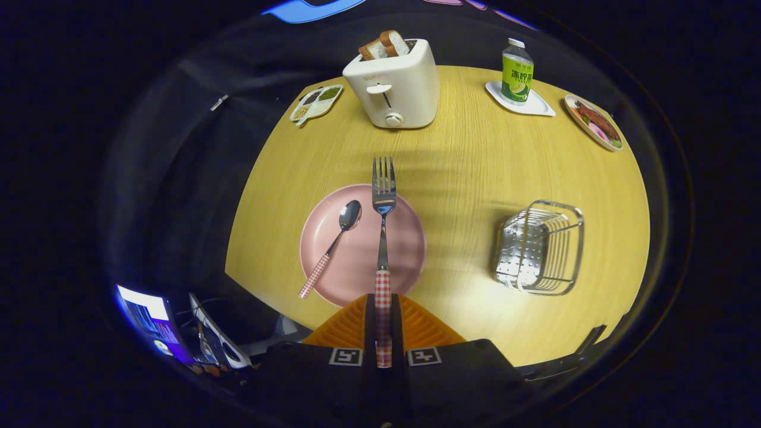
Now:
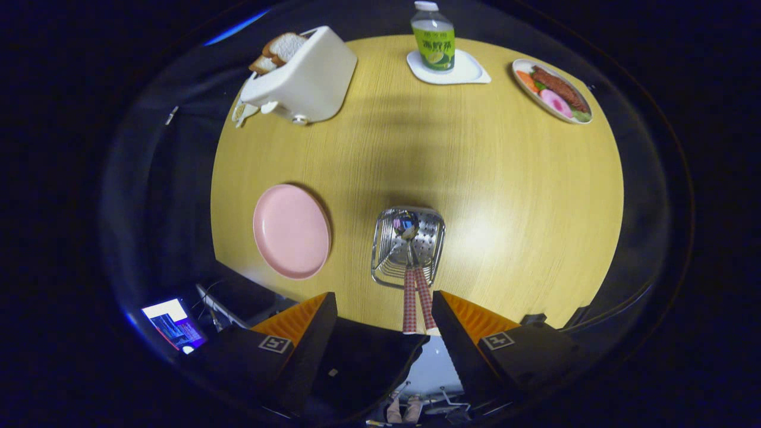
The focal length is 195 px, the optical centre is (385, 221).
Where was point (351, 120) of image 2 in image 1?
[445, 133]
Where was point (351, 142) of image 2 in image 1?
[448, 153]
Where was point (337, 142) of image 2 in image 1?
[431, 151]
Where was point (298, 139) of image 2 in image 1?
[378, 145]
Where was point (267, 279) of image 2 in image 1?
[294, 308]
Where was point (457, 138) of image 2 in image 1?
[544, 160]
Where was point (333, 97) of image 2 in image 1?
[432, 105]
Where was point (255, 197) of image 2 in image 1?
[307, 202]
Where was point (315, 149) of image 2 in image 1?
[404, 156]
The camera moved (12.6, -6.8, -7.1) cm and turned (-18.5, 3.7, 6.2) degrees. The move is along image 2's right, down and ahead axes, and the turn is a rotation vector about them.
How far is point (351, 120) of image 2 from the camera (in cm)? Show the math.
In image 1: (445, 133)
Lens distortion: too large to triangulate
Depth ≈ 30.8 cm
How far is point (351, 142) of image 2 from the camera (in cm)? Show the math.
In image 1: (448, 153)
Lens distortion: too large to triangulate
Depth ≈ 31.3 cm
